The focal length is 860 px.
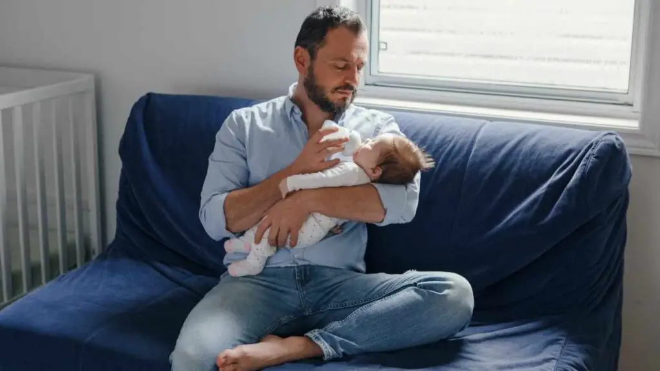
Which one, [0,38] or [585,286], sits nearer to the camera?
[585,286]

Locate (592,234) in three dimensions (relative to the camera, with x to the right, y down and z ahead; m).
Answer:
(0.66, 0.12, 2.15)

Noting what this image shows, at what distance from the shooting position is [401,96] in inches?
111

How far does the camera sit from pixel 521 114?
8.50 ft

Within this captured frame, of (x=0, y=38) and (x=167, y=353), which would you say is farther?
(x=0, y=38)

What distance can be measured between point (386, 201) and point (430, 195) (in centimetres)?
26

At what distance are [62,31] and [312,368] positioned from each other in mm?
1791

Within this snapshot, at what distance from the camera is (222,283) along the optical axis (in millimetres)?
2232

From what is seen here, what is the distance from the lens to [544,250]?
218 centimetres

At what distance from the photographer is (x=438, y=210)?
7.65ft

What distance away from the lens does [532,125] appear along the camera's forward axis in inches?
94.0

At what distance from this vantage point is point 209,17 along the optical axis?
2898 millimetres

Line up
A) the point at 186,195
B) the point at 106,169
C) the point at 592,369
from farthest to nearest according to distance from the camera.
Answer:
the point at 106,169, the point at 186,195, the point at 592,369

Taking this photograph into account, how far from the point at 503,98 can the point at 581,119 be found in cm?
26

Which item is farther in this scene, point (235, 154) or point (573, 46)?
point (573, 46)

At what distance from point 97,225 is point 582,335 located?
5.89 ft

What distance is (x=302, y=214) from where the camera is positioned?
212cm

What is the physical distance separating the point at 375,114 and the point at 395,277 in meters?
0.45

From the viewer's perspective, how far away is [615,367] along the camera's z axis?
233cm

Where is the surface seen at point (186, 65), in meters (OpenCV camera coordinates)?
(-0.50, -0.42, 2.97)

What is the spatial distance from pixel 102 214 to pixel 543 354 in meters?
1.82

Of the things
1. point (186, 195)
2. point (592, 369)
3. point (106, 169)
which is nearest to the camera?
point (592, 369)

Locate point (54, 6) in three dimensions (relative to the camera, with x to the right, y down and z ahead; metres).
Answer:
(-1.00, -0.65, 3.12)
